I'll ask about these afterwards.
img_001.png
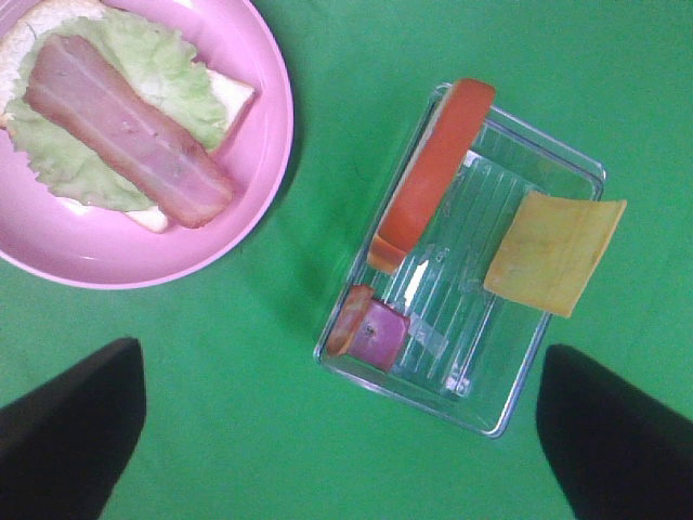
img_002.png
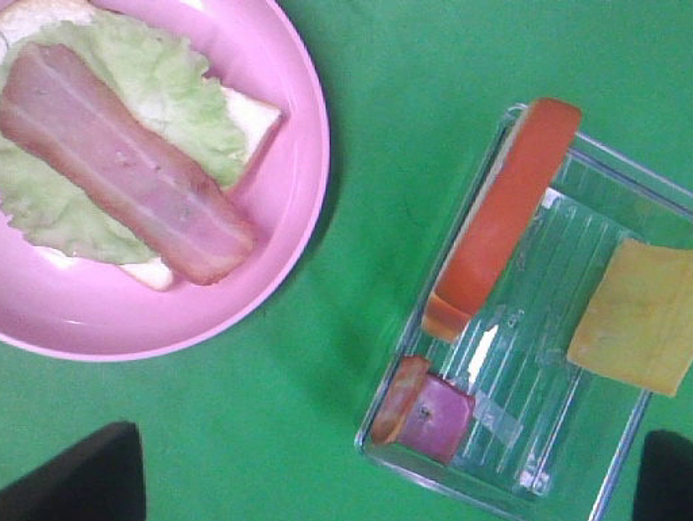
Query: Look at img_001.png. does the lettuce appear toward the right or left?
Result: left
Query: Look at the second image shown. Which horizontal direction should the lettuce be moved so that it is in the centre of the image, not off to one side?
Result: right
